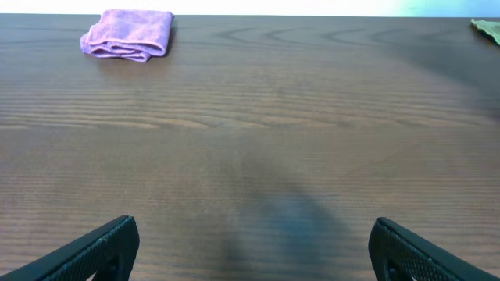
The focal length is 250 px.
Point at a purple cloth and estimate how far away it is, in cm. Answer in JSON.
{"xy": [127, 36], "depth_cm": 40.1}
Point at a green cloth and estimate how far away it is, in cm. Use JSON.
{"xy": [487, 26], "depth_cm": 49.9}
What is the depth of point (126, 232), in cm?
8.9
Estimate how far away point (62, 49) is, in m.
0.437
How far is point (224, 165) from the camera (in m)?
0.273
